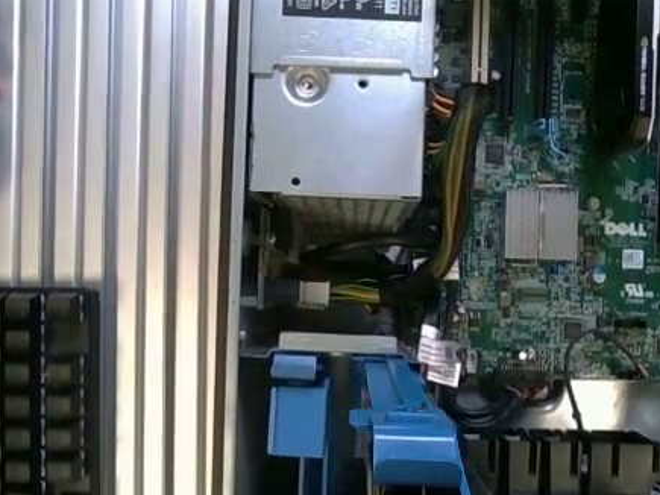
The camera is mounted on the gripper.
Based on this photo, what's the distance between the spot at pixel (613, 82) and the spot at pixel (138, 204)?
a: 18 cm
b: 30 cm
b: 30 cm
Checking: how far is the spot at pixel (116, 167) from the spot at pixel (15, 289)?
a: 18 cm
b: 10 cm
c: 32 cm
b: 10 cm
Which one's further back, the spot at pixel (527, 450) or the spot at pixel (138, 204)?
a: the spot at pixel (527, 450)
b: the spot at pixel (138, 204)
b: the spot at pixel (138, 204)
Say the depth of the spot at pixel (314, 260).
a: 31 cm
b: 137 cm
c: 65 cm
a: 31 cm
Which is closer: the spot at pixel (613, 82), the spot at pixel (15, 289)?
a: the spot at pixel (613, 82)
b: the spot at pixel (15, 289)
a: the spot at pixel (613, 82)
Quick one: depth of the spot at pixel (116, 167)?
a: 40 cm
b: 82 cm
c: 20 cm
a: 40 cm
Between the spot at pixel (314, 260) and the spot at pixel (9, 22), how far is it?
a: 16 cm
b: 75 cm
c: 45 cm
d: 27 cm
d: 27 cm
